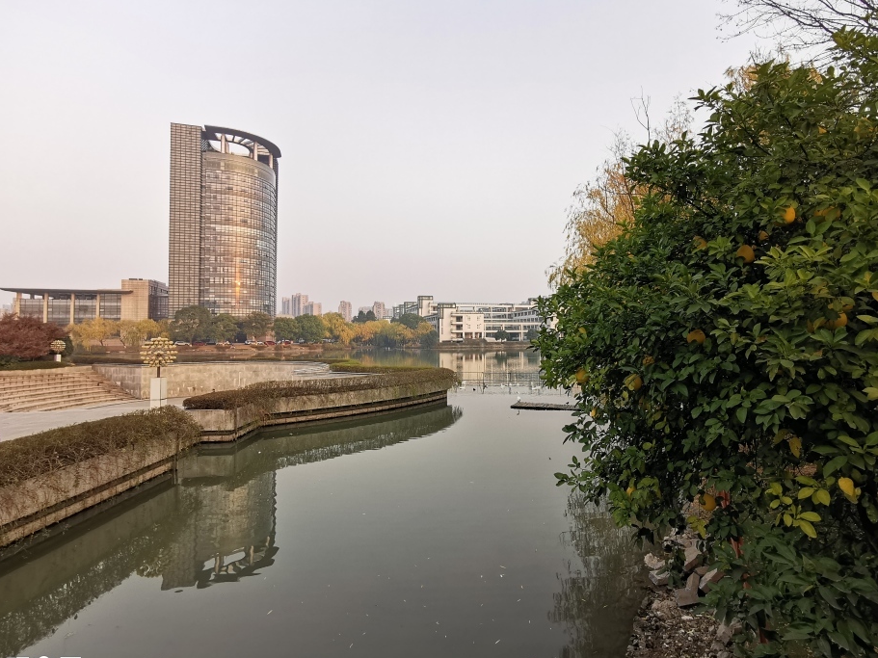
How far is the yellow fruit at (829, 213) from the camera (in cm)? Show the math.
Opposite edges: (816, 210), (840, 217)
Actual size ≈ 12.7 cm
Size in the image = √((840 − 816)² + (217 − 210)²) = 25 px
Focal length ≈ 490 px
Distance from the camera = focal length × actual size ÷ size in the image = 490 × 12.7 ÷ 25 = 248.9 cm
